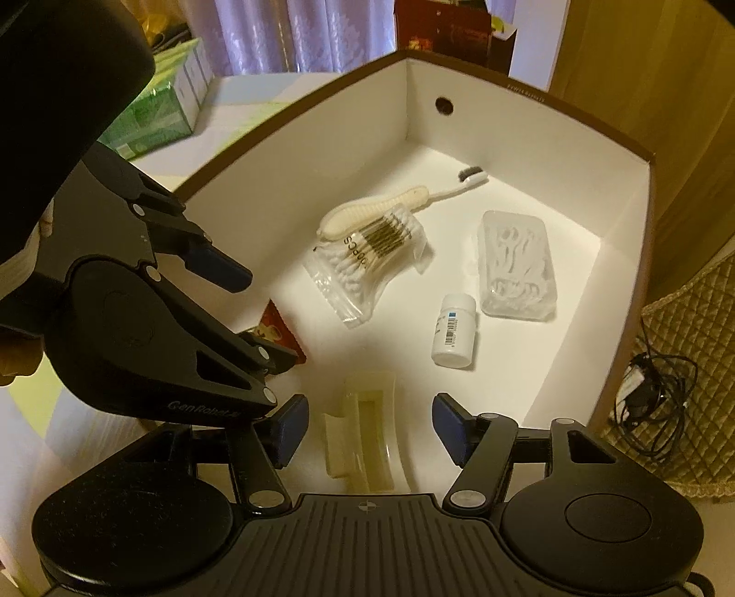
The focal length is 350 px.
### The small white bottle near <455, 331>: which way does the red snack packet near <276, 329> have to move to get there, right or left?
right

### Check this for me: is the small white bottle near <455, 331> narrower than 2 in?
yes

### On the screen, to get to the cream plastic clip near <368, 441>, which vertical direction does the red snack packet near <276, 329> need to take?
down

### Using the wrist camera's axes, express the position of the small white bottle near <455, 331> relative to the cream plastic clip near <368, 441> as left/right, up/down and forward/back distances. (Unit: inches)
right by 2.2; up by 2.5; forward by 1.1

